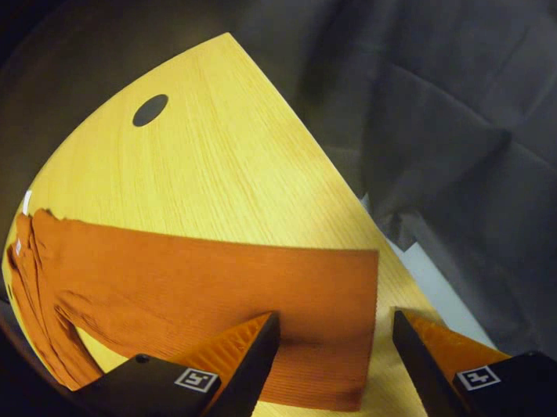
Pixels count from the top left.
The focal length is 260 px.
- the spot at pixel (304, 30) camera depth: 36 cm
- distance camera to the spot at pixel (263, 323): 13 cm
- Euclidean the spot at pixel (186, 216)–the spot at pixel (446, 223): 65 cm
